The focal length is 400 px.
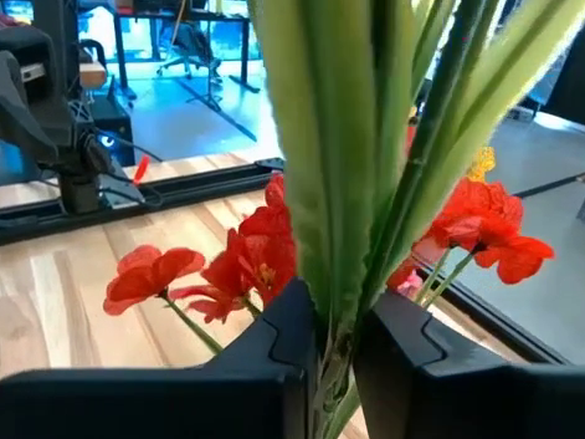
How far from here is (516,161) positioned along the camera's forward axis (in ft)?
11.782

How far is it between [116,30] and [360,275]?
14.184 ft

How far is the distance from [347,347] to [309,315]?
0.018 meters

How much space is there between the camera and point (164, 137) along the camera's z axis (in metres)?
3.238

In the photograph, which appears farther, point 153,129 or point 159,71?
point 159,71

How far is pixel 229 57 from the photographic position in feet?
14.754

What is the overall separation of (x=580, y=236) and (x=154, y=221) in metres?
2.763

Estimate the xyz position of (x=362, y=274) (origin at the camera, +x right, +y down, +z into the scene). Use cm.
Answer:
(1.4, 1.1, 8.1)

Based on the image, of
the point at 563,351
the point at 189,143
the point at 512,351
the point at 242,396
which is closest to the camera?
the point at 242,396

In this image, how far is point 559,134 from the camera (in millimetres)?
4407

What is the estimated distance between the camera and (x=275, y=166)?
0.832m

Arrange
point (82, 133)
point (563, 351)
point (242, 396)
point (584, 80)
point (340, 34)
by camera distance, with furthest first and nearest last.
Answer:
point (584, 80)
point (563, 351)
point (82, 133)
point (340, 34)
point (242, 396)

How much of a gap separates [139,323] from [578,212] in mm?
3201

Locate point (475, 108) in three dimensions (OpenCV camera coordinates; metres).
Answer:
(0.033, -0.020, 0.072)

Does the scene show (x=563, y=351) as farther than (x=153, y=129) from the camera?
No

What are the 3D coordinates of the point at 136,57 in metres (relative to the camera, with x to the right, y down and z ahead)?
(-1.524, -1.574, 3.929)

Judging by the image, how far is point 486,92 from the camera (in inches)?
2.81

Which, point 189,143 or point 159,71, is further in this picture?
point 159,71

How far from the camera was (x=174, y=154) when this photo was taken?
294.8 centimetres

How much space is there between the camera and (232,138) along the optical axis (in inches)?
131.96

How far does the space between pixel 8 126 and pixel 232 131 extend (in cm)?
330.9

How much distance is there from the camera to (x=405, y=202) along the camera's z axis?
0.246ft

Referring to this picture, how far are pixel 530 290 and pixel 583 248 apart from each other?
2.323ft
